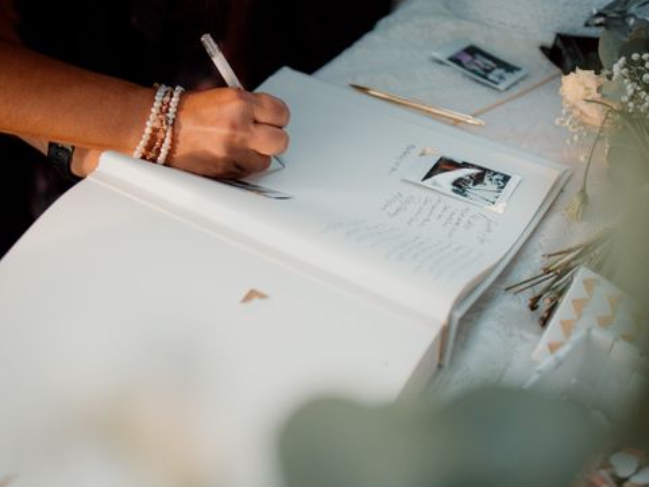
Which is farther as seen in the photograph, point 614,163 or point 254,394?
point 614,163

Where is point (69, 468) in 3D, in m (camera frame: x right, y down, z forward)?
(-0.18, 0.16, 0.56)

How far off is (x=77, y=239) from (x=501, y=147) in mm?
478

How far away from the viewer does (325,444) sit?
9.4 inches

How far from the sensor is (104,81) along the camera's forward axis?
2.82 ft

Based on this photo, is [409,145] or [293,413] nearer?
[293,413]

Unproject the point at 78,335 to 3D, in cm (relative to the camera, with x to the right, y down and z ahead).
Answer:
(-20, 7, 64)

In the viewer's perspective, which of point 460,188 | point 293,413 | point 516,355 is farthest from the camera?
point 460,188

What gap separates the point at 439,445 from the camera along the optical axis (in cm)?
25

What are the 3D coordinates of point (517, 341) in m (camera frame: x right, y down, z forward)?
(0.18, 0.09, 0.75)

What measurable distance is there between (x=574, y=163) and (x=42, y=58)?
0.62 m

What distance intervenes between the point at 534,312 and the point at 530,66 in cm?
47

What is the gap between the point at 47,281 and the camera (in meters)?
0.69

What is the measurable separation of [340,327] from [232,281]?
0.34ft

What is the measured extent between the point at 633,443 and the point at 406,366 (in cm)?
40

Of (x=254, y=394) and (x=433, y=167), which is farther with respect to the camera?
(x=433, y=167)

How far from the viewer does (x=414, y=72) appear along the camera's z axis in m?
1.10

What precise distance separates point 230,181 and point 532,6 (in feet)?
1.79

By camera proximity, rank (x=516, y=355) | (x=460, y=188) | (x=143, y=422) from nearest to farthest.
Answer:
1. (x=143, y=422)
2. (x=516, y=355)
3. (x=460, y=188)

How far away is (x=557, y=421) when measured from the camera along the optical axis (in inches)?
9.4

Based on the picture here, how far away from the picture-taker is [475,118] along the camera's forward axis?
1.03 m

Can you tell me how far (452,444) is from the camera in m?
0.24

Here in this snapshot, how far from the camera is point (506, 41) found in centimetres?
117
